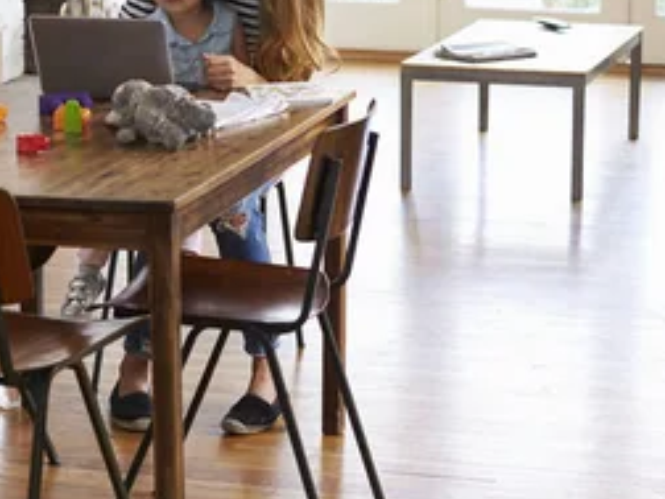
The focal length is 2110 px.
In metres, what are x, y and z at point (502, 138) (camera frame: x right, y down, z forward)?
(0.68, -0.44, 8.40)

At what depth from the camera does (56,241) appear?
11.4 feet

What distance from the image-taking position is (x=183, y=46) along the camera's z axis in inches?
185

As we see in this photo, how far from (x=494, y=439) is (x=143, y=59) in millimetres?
1154

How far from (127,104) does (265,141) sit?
10.7 inches

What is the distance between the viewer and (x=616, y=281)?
613cm

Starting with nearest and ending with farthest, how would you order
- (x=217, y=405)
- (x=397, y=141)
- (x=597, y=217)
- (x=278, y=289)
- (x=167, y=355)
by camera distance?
(x=167, y=355) < (x=278, y=289) < (x=217, y=405) < (x=597, y=217) < (x=397, y=141)

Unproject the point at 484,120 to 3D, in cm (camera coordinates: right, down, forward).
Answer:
(61, -52, 849)

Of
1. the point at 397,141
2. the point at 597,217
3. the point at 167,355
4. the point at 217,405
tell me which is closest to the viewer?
the point at 167,355

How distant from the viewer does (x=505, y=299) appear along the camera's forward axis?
5913 millimetres

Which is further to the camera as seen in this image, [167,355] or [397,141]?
[397,141]

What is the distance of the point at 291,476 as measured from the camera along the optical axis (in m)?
4.38

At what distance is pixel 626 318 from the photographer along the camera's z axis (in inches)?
225

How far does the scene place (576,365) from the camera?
5266 millimetres

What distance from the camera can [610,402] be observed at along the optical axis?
195 inches

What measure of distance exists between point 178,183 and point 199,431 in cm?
123

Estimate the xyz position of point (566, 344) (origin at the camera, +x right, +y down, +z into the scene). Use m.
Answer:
(0.60, 0.24, 5.46)

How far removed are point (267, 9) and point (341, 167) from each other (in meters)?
0.96

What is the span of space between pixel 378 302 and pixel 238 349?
24.8 inches

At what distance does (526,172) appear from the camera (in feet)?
25.3

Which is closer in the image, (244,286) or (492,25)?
(244,286)

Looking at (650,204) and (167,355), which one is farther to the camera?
(650,204)

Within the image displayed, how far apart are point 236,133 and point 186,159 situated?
0.90 ft
